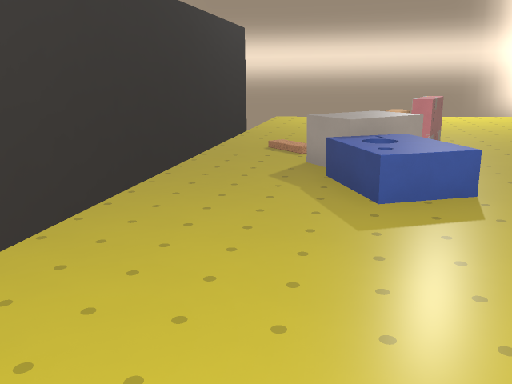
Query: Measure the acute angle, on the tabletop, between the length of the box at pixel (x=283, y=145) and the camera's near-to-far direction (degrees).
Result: 32°
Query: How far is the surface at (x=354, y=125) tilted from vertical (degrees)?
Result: 0°
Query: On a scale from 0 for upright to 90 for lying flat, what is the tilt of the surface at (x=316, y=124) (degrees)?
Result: 0°
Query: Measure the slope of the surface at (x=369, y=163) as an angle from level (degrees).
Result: 90°
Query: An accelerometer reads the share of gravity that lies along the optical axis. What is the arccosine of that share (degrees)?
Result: 76°
